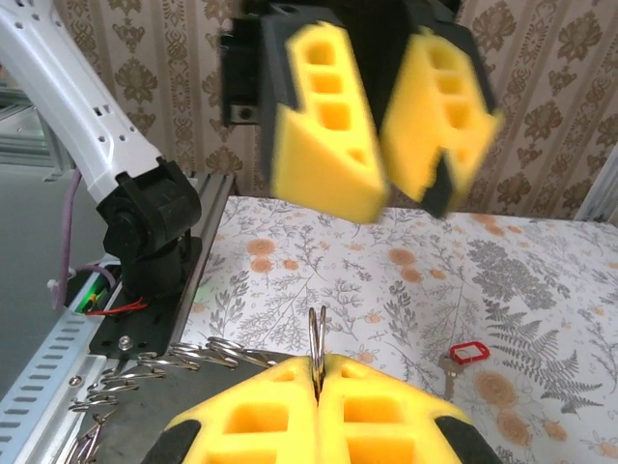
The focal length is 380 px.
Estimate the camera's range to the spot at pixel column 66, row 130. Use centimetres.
33 cm or so.
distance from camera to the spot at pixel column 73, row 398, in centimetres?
33 cm from the camera.
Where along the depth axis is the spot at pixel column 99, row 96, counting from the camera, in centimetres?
Estimated at 34 cm.
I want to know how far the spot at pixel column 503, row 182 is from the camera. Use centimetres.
The spot at pixel column 503, row 182 sits about 73 cm away.
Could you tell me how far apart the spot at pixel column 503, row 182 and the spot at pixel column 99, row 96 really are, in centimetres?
Estimated: 69 cm.
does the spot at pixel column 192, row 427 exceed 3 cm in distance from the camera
yes
